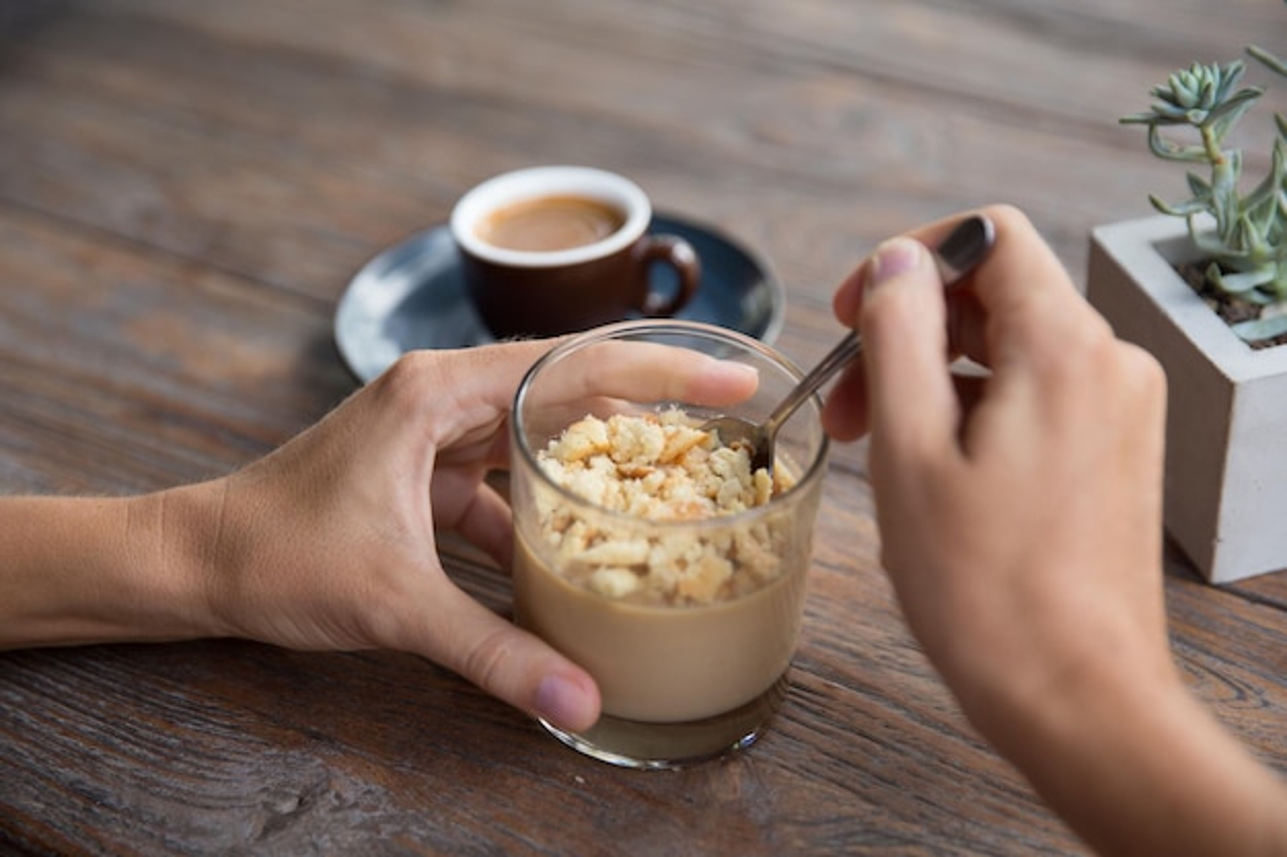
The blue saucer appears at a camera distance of 68.9 cm.
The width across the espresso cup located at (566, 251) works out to 5.3 cm.
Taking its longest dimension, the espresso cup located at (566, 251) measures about 7.9 cm.
